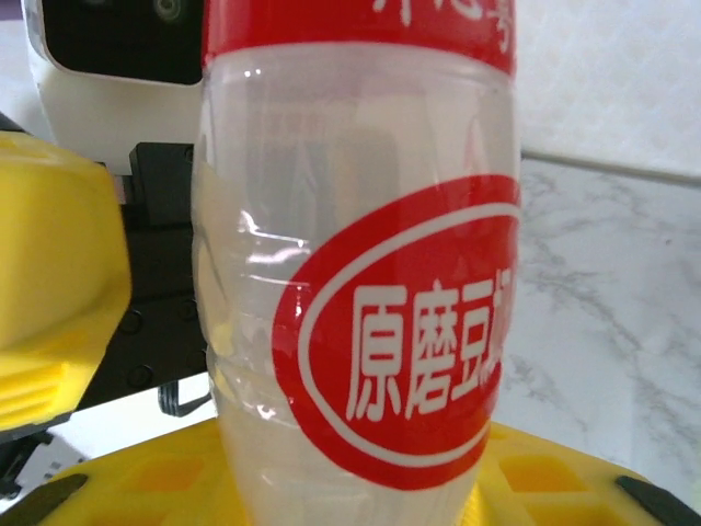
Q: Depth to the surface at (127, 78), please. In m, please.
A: 0.12 m
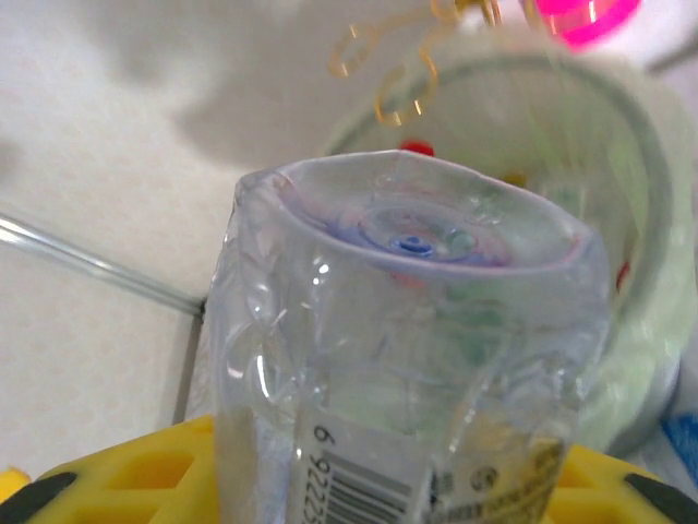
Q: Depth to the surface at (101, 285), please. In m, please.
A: 0.87 m
